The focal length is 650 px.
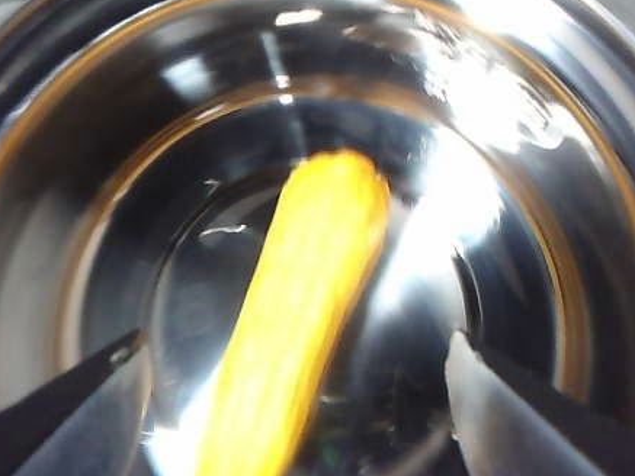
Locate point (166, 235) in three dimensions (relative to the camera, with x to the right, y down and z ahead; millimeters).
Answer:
(-64, -1, 274)

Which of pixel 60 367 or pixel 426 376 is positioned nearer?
pixel 60 367

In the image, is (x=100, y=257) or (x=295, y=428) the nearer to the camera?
(x=295, y=428)

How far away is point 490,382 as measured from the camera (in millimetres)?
112

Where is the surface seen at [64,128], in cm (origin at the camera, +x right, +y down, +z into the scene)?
(-9.1, -3.9, 23.2)

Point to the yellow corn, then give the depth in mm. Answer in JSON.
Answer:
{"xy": [317, 238], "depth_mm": 219}

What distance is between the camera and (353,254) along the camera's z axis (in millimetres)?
221

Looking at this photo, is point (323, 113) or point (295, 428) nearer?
point (295, 428)

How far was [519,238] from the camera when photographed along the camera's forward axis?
0.26 metres

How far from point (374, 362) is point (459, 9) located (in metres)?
0.14

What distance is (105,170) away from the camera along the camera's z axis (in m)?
0.26

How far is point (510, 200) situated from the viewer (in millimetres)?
255

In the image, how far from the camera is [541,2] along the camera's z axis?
0.20 meters

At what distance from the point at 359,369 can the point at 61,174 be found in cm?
14.1

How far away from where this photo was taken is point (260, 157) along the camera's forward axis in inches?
10.94

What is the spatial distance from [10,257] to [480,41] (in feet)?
0.58

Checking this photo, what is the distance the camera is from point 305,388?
0.21 m

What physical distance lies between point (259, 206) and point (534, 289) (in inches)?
4.52
